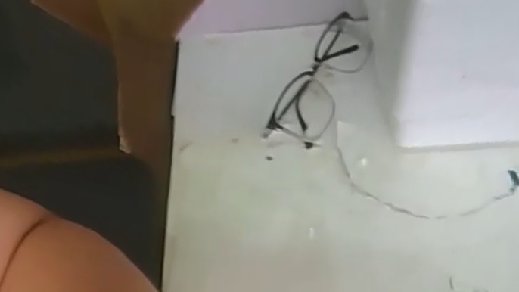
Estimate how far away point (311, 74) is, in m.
0.425
